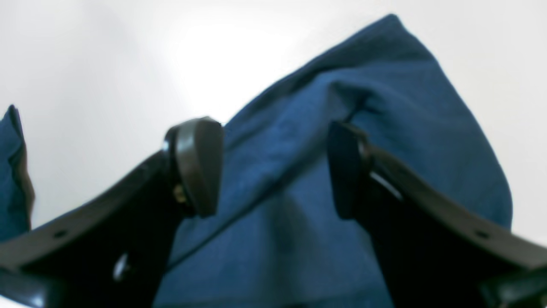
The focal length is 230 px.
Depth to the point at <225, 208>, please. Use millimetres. 169 mm
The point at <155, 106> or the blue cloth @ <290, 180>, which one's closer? the blue cloth @ <290, 180>
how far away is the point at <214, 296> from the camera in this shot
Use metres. 0.164 m
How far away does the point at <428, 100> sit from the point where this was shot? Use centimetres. 18.3 cm
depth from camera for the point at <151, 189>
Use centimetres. 7.1 cm
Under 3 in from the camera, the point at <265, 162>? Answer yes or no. no
